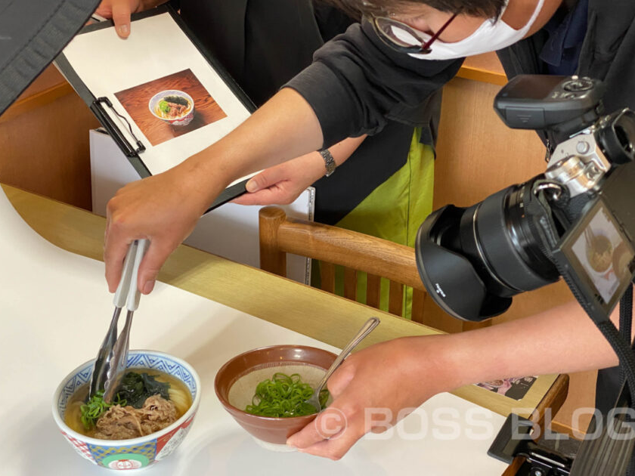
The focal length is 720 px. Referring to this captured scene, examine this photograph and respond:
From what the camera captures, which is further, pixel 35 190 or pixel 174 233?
pixel 35 190

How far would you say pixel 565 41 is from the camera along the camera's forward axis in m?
0.81

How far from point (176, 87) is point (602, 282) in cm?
101

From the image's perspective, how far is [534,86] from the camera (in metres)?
0.44

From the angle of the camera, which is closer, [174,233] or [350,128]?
[174,233]

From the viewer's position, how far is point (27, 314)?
1.00 meters

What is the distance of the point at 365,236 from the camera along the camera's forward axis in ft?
3.90

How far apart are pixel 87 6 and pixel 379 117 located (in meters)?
0.77

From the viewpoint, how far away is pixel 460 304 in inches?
19.9

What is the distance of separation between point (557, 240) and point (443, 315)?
1.51m

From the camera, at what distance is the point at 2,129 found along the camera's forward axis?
1.37m

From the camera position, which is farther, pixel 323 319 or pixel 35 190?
pixel 35 190

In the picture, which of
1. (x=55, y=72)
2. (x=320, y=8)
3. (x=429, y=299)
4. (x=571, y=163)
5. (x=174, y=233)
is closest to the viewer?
(x=571, y=163)

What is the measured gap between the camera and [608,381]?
3.21ft

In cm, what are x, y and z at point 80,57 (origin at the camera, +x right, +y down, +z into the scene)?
(-39, -30, 119)

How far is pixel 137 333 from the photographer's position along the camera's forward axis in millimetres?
977

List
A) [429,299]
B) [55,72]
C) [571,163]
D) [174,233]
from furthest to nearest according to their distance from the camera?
[429,299], [55,72], [174,233], [571,163]

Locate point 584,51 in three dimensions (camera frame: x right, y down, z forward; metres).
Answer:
(0.27, -0.19, 0.74)

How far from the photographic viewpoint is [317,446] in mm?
702

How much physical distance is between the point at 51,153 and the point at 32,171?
0.06 metres

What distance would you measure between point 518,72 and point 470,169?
3.19 ft

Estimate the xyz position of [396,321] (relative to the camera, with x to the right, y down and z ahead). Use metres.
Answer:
(0.11, 0.11, 0.98)

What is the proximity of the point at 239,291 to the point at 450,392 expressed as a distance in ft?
1.17
